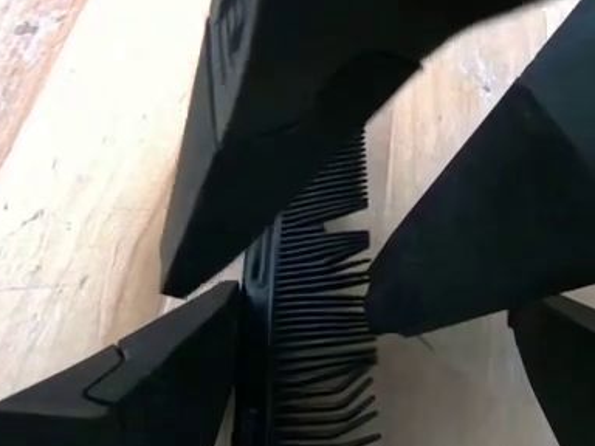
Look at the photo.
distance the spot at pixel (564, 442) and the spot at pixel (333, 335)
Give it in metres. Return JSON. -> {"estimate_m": 0.049}
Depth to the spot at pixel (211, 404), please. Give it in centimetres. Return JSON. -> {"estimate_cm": 8.9}
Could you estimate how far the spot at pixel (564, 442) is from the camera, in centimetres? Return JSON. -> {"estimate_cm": 8.4}
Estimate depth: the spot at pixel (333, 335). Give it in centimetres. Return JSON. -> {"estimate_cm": 11.1}
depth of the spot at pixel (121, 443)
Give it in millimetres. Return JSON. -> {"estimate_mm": 60}
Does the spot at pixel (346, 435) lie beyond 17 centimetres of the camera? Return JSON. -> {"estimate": false}
